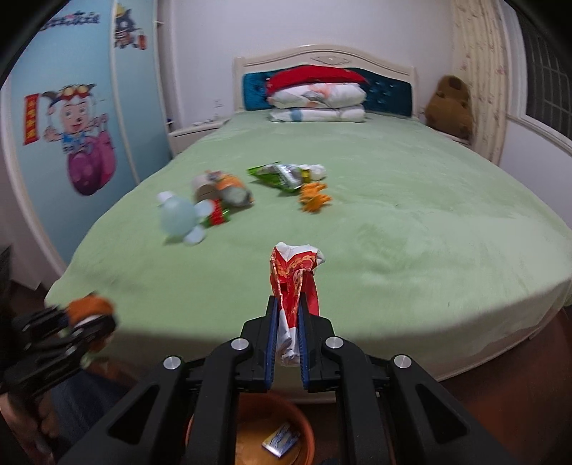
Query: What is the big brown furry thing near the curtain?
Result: It looks like a large stuffed bear.
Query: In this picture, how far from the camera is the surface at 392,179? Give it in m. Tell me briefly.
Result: The depth is 0.474 meters.
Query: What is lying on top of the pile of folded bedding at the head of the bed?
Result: A red folded blanket or quilt.
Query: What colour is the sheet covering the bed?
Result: The bed sheet is pale green.
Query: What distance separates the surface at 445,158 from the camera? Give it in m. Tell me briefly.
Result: It's 0.691 meters away.
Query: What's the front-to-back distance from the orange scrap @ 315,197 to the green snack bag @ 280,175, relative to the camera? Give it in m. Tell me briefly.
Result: by 0.075 meters
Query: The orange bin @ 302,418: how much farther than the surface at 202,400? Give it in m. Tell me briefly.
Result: The orange bin @ 302,418 is farther by 0.263 meters.
